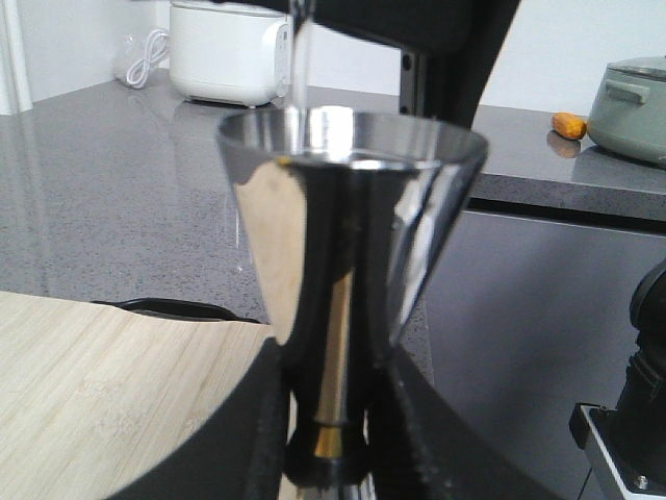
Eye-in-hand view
Measured from the camera, pixel column 530, row 350 is 821 mm away.
Measured from the camera, pixel column 390, row 195 is 70 mm away.
Measured from the camera, pixel column 584, row 368 is 818 mm away.
Measured from the camera, pixel column 245, row 289 is 390 mm away.
Measured from the camera, pixel column 365, row 227 is 72 mm away.
